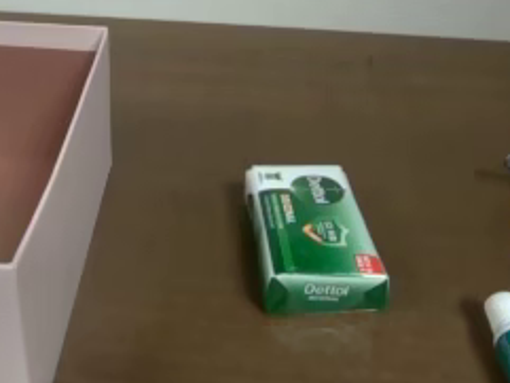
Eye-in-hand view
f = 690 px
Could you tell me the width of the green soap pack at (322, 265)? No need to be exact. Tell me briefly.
Approximately 55 mm.

